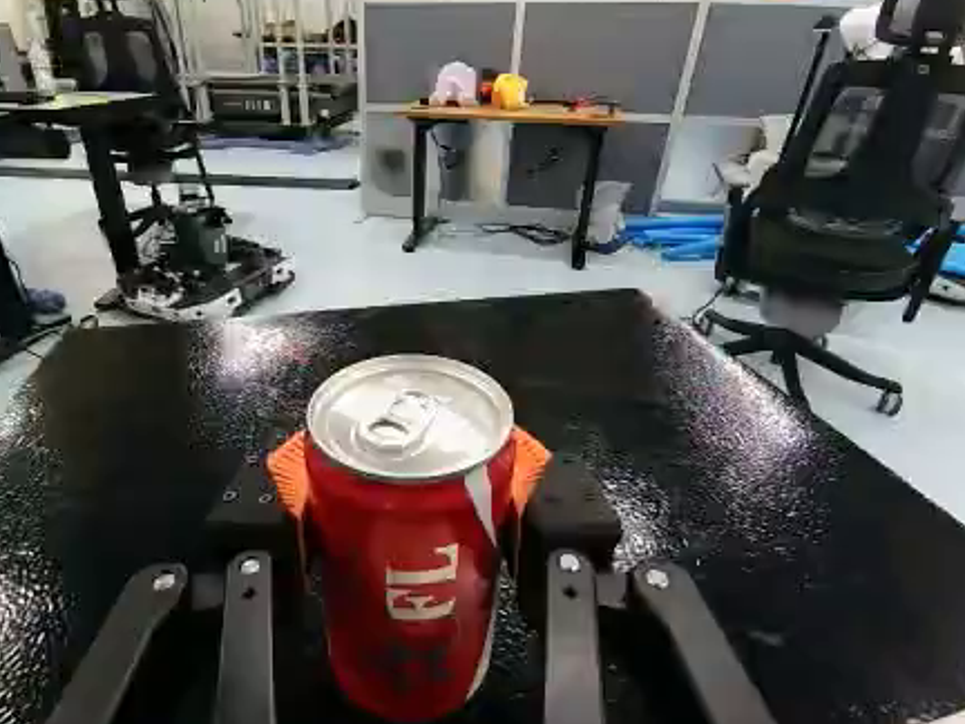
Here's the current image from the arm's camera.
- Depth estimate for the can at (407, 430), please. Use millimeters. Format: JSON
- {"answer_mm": 137}
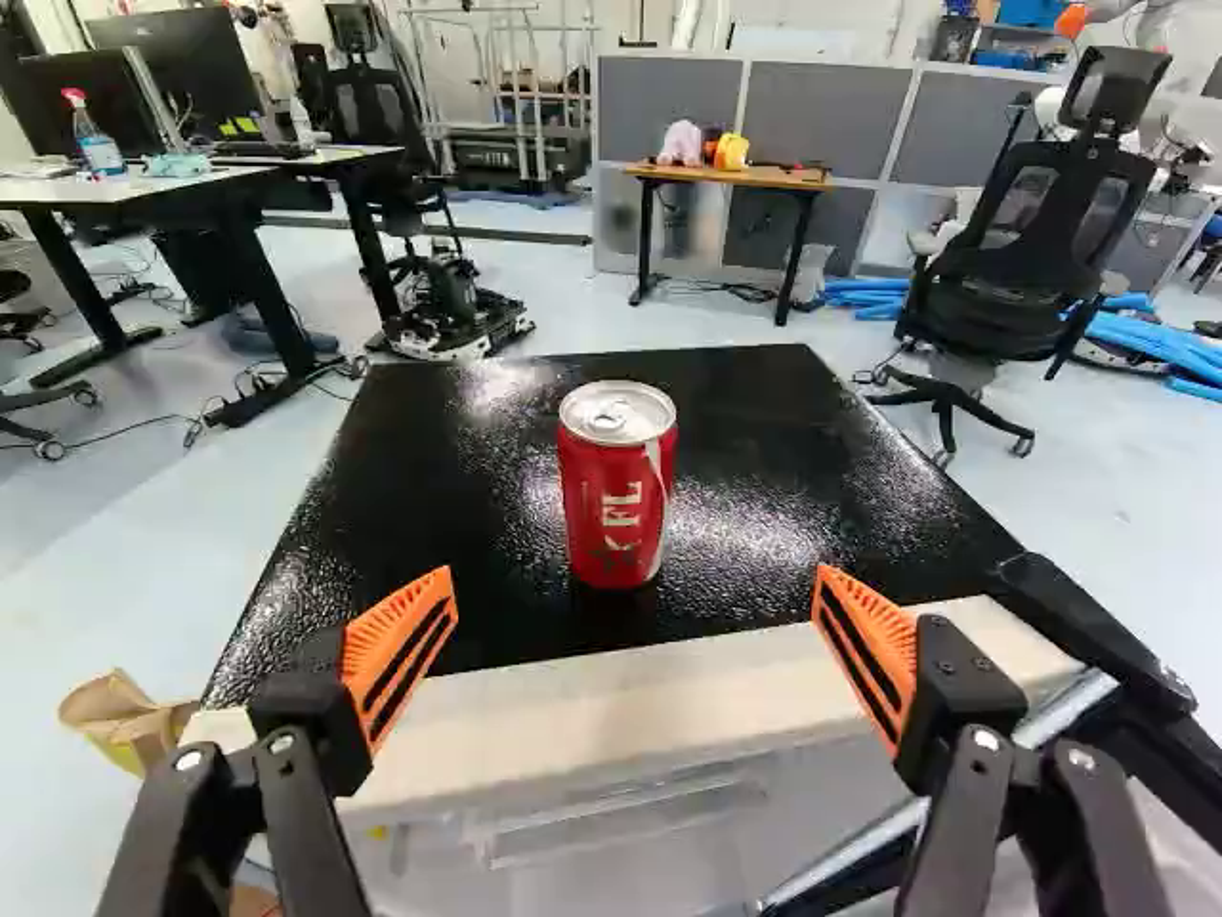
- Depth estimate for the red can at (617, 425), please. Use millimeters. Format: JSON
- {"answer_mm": 209}
